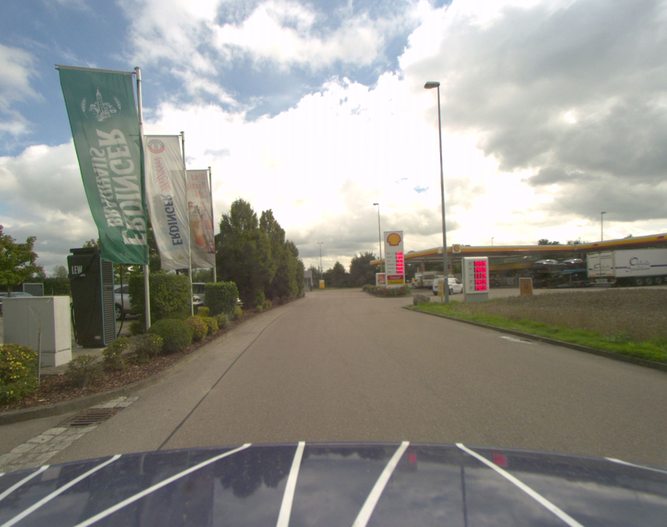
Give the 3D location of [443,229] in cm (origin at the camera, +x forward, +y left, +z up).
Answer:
(1742, -577, 179)

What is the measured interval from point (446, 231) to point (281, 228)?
11984mm

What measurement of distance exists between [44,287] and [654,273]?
70177 mm

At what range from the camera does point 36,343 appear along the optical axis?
4.92 m

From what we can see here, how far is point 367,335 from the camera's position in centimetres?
958

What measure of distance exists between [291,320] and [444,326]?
643 cm

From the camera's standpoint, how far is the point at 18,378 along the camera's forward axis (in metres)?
3.62

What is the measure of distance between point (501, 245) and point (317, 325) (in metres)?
40.5

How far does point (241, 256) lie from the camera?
15065mm

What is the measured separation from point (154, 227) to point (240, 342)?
4.53 metres

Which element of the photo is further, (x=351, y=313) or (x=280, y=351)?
(x=351, y=313)

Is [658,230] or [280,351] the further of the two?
[658,230]

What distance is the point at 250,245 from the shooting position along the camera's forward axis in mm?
15201

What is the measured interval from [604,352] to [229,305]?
1015 cm

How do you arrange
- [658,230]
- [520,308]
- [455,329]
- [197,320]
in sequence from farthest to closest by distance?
[658,230]
[520,308]
[455,329]
[197,320]

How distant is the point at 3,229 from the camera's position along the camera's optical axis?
58.3 ft

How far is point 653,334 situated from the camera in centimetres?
673

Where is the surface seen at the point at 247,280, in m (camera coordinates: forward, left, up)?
(15.58, 4.57, -0.90)

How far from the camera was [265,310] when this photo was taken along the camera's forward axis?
17.3 m

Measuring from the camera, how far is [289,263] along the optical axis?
21.9m

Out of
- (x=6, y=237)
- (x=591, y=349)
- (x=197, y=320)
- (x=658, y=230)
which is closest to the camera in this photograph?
(x=591, y=349)

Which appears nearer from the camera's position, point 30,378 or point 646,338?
point 30,378

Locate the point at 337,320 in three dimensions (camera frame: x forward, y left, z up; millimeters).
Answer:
(13300, -69, -2510)
